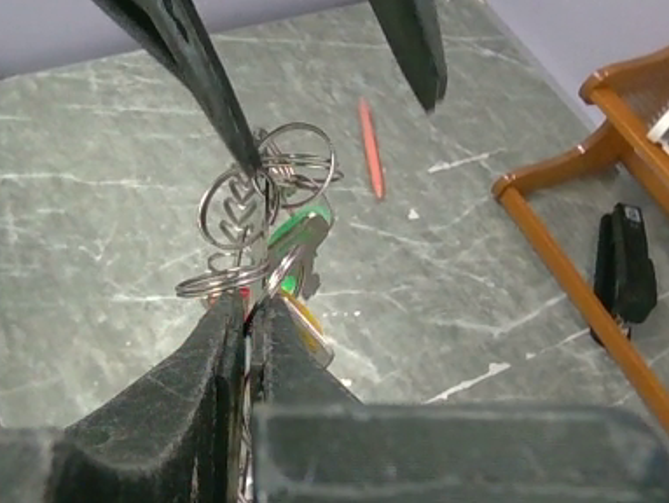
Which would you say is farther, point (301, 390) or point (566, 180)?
point (566, 180)

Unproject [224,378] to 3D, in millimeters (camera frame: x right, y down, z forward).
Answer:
(-16, 18, 99)

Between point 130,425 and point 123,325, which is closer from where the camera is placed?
point 130,425

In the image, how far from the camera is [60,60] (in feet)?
2.619

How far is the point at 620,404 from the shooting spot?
649mm

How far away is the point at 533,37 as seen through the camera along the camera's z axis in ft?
2.991

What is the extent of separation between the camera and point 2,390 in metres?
0.554

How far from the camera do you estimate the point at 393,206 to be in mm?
729

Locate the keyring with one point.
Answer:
[264,210]

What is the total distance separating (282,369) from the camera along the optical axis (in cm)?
10.1

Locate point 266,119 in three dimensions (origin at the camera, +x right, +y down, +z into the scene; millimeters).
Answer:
(-77, -148, 766)

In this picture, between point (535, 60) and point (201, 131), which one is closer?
point (201, 131)

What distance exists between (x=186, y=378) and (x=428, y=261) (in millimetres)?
612

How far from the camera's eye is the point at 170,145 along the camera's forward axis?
72.2 centimetres

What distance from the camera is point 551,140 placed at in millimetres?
822

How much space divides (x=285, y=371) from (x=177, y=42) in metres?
0.073

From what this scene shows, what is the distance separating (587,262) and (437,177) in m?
0.178

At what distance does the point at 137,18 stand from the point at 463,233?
0.610 meters
